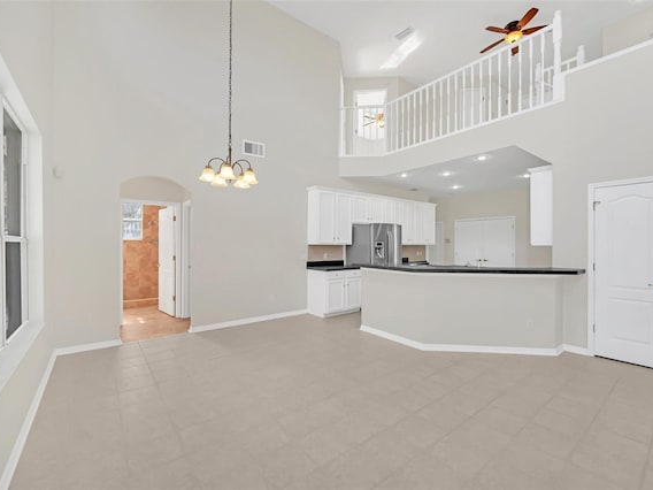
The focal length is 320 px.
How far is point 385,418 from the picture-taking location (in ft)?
7.89

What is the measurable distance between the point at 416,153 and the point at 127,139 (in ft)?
14.9

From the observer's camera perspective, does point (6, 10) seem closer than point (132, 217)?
Yes

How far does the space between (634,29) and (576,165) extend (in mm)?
4103

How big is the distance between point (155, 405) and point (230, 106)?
4.33 meters

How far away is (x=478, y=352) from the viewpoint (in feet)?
12.6

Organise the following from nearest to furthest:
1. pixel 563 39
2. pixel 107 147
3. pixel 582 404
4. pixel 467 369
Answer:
1. pixel 582 404
2. pixel 467 369
3. pixel 107 147
4. pixel 563 39

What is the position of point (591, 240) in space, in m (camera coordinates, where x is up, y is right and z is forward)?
(0.05, 3.16, 3.75)

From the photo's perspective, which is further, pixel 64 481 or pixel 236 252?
pixel 236 252

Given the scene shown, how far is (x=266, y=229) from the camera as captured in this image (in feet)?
18.6

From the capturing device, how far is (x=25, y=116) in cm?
271

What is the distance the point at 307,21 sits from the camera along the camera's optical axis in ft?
20.2

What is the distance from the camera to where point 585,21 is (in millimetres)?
5897

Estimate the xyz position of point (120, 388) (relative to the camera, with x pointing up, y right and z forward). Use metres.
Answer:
(-1.33, -1.91, 3.01)

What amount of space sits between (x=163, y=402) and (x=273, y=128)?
4.58 meters

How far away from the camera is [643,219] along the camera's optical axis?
11.2 ft

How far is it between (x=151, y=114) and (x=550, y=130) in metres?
5.39

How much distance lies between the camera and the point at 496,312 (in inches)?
152

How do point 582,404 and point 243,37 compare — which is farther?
point 243,37

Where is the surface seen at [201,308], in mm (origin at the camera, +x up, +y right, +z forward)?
(-977, -1907, 4939)

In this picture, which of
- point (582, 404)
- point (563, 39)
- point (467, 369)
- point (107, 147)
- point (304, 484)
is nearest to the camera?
point (304, 484)

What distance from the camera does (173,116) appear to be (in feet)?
15.5

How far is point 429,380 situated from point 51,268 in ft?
13.9
